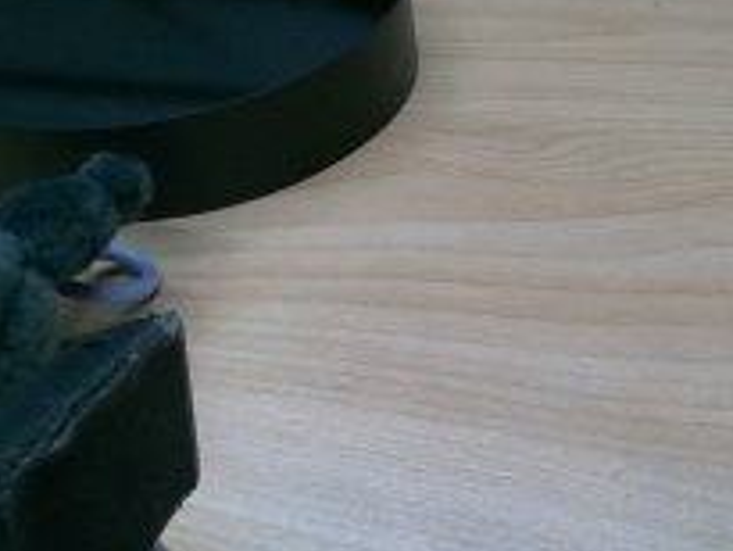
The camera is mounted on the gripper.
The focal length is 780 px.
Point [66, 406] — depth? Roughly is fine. approximately 7 centimetres
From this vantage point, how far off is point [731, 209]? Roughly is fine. approximately 19 centimetres
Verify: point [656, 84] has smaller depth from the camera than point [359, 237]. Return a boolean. false
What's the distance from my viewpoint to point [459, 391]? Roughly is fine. approximately 16 centimetres
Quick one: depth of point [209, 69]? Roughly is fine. approximately 28 centimetres
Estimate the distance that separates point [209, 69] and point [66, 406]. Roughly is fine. approximately 23 centimetres
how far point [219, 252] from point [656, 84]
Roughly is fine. approximately 14 centimetres
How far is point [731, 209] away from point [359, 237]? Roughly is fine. approximately 10 centimetres
